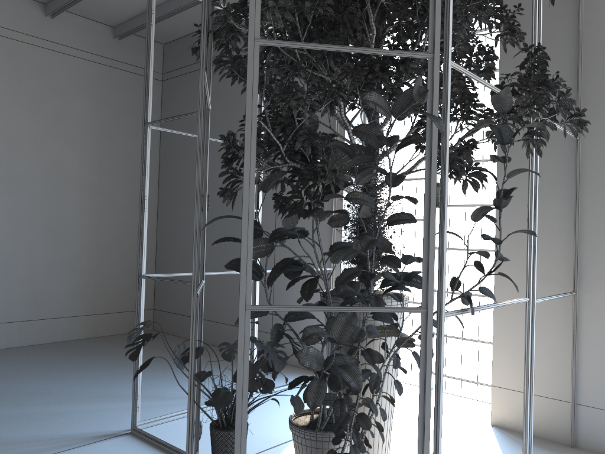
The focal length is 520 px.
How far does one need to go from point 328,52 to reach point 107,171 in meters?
5.33

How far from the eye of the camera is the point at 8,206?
6371mm

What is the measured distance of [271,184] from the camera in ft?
10.3

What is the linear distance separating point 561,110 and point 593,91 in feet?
2.91

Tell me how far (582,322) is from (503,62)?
211cm

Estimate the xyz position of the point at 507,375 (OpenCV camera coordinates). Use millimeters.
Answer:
(1623, 1175, 4143)

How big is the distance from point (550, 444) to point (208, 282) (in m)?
4.50

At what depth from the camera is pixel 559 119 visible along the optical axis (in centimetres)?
395

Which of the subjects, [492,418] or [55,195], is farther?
[55,195]

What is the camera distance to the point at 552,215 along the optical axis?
3962 millimetres

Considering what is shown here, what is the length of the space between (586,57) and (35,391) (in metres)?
5.31

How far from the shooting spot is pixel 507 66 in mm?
4234

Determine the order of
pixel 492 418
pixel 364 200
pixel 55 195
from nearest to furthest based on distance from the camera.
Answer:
pixel 364 200
pixel 492 418
pixel 55 195

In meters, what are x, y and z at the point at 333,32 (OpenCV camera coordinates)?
(0.17, -1.06, 2.87)

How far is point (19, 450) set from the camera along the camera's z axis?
11.3 ft

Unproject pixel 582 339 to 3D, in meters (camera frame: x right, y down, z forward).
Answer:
(2.03, 0.81, 3.79)

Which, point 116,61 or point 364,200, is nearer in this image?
point 364,200

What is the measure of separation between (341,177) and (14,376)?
4161 millimetres

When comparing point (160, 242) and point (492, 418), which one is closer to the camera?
point (492, 418)

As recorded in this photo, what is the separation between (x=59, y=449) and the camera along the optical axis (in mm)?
3480

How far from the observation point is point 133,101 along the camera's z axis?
7.59m

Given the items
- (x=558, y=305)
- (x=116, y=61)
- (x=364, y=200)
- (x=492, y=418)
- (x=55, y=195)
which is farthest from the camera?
(x=116, y=61)

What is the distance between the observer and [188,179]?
7.42 m
